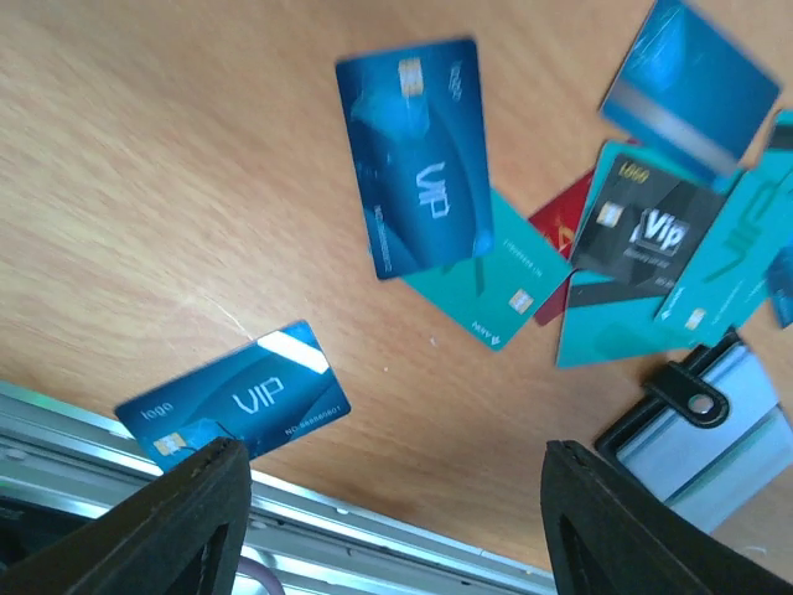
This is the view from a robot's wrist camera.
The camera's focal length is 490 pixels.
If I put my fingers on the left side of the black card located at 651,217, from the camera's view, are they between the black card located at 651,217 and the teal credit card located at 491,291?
Yes.

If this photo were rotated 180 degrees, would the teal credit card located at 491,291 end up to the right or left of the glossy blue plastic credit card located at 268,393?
Left.

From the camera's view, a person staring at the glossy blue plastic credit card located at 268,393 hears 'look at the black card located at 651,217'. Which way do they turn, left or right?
Right.

